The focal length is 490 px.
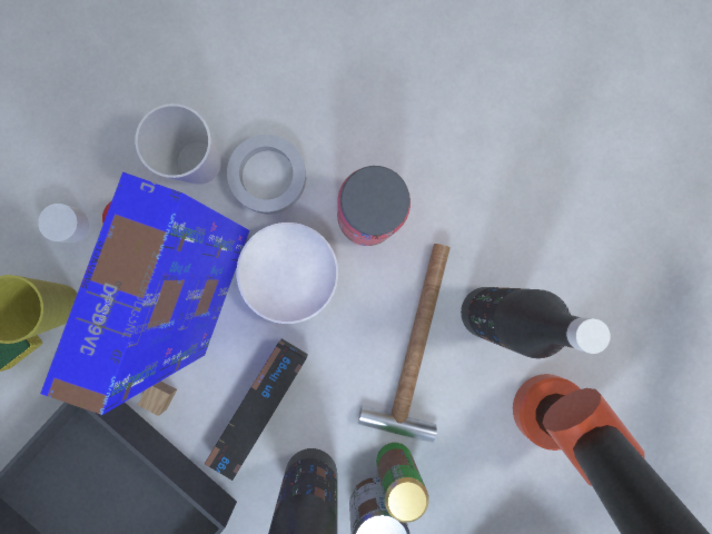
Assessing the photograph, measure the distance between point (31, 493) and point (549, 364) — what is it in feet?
2.51

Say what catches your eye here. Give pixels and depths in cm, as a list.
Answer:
- cup (28, 307): 67.0 cm
- jar (372, 205): 56.8 cm
- box (256, 409): 66.3 cm
- cap (62, 224): 66.8 cm

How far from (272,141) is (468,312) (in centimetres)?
36.6

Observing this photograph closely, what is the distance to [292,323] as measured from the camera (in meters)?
0.68

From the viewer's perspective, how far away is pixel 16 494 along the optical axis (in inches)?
26.95

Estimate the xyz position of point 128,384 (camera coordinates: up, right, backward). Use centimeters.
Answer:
(-10.4, -20.1, -43.1)

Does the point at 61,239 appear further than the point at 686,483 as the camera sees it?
No

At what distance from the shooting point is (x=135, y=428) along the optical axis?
0.66 metres

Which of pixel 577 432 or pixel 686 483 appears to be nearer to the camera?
pixel 577 432

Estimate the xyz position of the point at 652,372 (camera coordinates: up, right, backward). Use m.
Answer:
(-0.157, 0.444, -0.728)

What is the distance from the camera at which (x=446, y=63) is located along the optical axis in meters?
0.73

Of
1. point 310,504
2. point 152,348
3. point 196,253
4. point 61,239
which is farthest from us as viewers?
point 61,239

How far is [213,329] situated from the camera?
696mm

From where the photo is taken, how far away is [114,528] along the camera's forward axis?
689 mm

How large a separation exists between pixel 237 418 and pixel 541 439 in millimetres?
424

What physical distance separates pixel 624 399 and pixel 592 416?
0.724 feet

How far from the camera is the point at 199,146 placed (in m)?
0.71

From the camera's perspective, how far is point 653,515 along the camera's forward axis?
397mm
